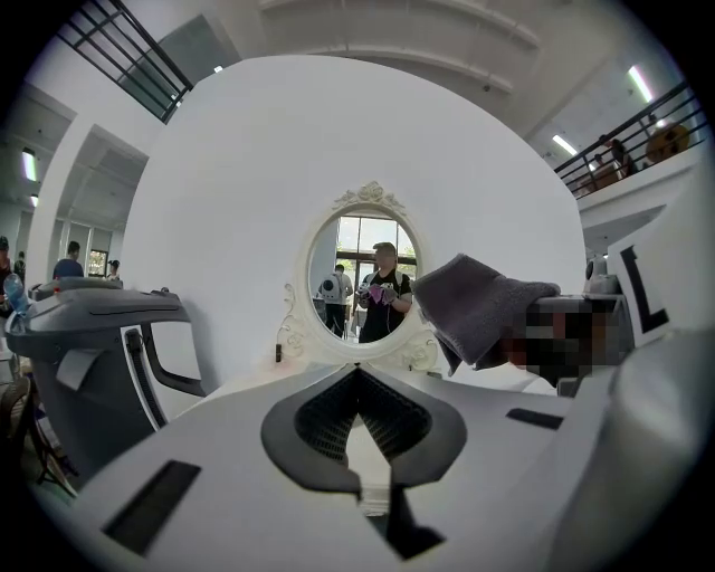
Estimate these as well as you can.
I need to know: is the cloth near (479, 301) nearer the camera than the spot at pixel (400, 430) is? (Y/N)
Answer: N
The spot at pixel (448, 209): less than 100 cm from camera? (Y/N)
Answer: Y
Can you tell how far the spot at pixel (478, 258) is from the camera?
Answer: 61 cm
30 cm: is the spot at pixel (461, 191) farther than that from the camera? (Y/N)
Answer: Y
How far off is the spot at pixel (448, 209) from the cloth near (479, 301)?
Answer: 66 cm
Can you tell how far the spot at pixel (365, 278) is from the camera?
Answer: 68 cm
